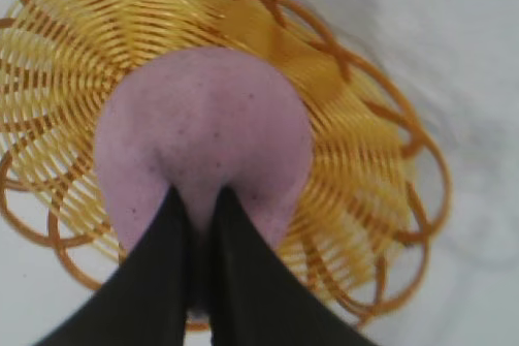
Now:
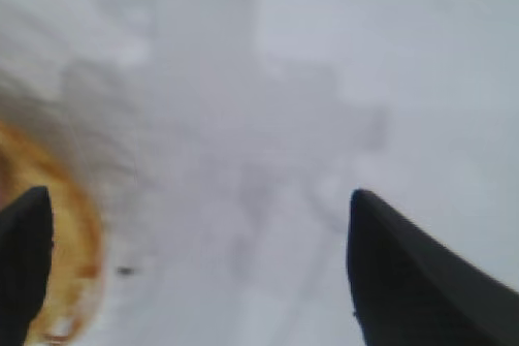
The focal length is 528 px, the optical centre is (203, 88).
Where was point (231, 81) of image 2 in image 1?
out of view
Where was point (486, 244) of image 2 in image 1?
out of view
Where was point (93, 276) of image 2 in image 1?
[402, 250]
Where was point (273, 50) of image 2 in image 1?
out of view
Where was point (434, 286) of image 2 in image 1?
on the gripper
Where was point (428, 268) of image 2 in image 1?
on the gripper
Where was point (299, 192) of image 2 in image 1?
out of view
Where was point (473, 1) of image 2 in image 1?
out of view
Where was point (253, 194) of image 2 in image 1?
out of view
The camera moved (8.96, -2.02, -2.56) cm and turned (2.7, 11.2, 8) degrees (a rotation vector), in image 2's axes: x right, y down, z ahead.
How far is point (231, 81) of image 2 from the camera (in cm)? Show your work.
Same point in image 1: out of view, so can't triangulate
Estimated depth ≈ 21.8 cm
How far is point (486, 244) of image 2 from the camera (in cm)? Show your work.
Same point in image 1: out of view, so can't triangulate
Estimated depth ≈ 23.3 cm
